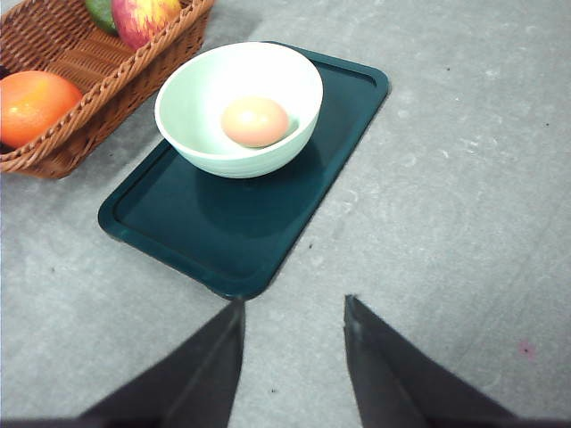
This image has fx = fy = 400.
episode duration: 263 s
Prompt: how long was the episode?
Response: 263 s

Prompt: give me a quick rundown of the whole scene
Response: A pale green bowl with a brown egg in it sits on a dark tray, on a grey surface. A woven basket holding what looks like fruit is at the upper left. Two dark gripper fingers come in from the bottom edge.

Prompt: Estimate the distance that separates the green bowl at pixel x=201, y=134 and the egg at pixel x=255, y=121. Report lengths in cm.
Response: 5.6 centimeters

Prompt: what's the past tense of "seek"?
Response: sought

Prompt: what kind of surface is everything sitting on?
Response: a speckled grey surface

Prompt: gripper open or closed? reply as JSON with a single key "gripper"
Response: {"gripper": "open"}

